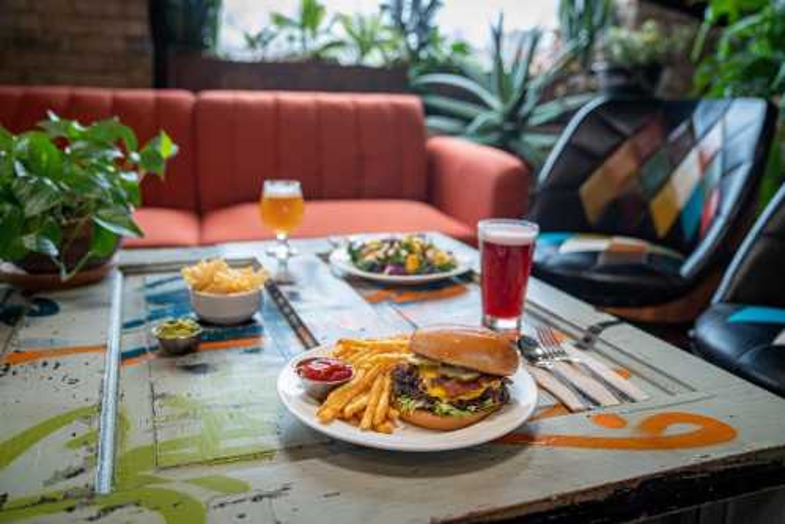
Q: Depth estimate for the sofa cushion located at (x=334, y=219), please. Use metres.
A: 2.487
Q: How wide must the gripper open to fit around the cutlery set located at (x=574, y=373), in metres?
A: 0.082
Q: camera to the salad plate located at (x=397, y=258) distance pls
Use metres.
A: 1.647
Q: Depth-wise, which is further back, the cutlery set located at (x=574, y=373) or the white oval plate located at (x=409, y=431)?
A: cutlery set
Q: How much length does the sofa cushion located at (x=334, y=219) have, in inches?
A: 26.3
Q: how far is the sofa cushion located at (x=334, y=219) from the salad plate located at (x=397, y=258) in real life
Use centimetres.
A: 86.0
